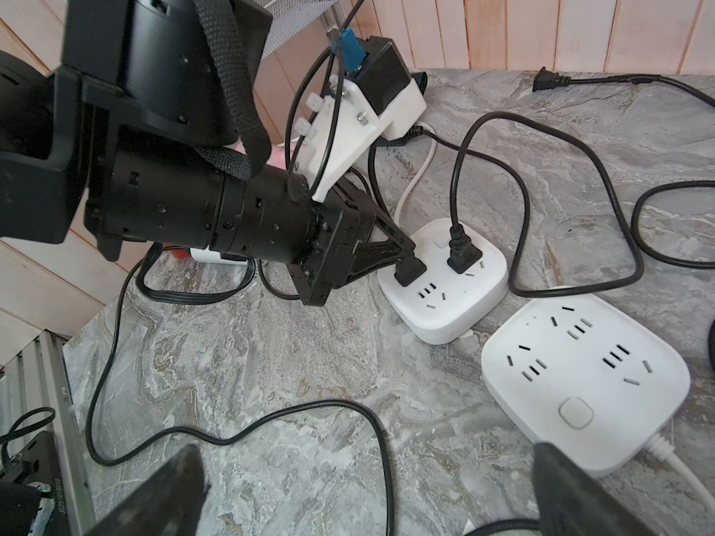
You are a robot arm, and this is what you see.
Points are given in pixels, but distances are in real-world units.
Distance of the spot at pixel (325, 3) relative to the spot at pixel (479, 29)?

around 9.9 inches

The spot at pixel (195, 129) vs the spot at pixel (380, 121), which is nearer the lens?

the spot at pixel (195, 129)

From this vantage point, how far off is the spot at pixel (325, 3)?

around 22.1 inches

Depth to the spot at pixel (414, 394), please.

around 10.9 inches

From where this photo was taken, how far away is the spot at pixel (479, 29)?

around 21.1 inches

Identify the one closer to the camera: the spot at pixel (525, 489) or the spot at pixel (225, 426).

the spot at pixel (525, 489)

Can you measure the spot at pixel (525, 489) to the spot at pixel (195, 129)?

around 10.6 inches

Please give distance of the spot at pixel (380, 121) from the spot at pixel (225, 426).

around 11.5 inches

